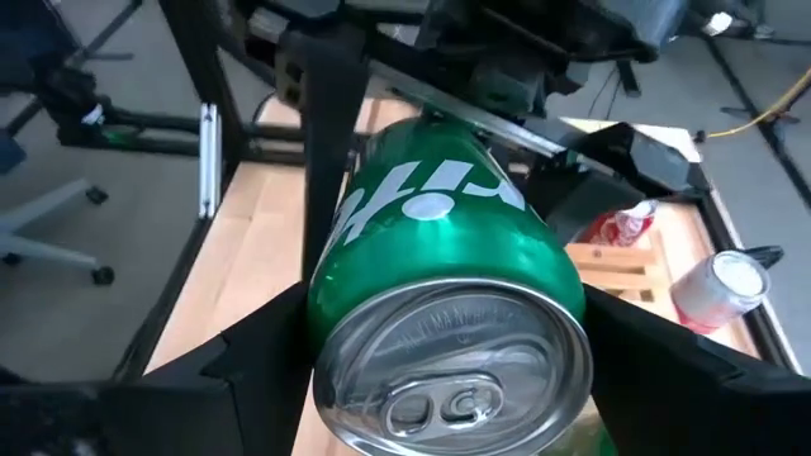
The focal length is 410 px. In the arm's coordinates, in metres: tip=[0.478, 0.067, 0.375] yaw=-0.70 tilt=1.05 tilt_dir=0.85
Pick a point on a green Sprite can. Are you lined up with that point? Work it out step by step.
Green Sprite can: pixel (446, 309)
Where the gripper would land if it went straight down: (453, 297)
Offset right in the image ≈ -0.006 m
Offset up in the image ≈ -0.018 m
Image right, in the arm's axes = (cos(yaw), sin(yaw)) = (cos(-0.70), sin(-0.70)) = (0.765, -0.644)
Image up, in the arm's axes = (-sin(yaw), cos(yaw)) = (0.644, 0.765)
Move = offset right · image right + offset up · image up = -0.006 · (0.765, -0.644) + (-0.018) · (0.644, 0.765) = (-0.016, -0.010) m
New position = tip + move = (0.478, 0.067) + (-0.016, -0.010) = (0.462, 0.057) m
Length of the move = √((-0.016)² + (-0.010)²) = 0.019 m
Lined up (within 0.02 m)? 0.019 < 0.02, so yes
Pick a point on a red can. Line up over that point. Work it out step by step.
Red can: pixel (621, 227)
Where the gripper would land if it went straight down: (453, 297)
Offset right in the image ≈ 0.240 m
Offset up in the image ≈ 0.248 m
Image right, in the arm's axes = (cos(yaw), sin(yaw)) = (cos(-0.70), sin(-0.70)) = (0.765, -0.644)
Image up, in the arm's axes = (-sin(yaw), cos(yaw)) = (0.644, 0.765)
Move = offset right · image right + offset up · image up = 0.240 · (0.765, -0.644) + 0.248 · (0.644, 0.765) = (0.343, 0.035) m
New position = tip + move = (0.478, 0.067) + (0.343, 0.035) = (0.821, 0.102) m
Length of the move = √(0.343² + 0.035²) = 0.345 m
Lined up already (within 0.02 m)? 0.345 ≥ 0.02, so no
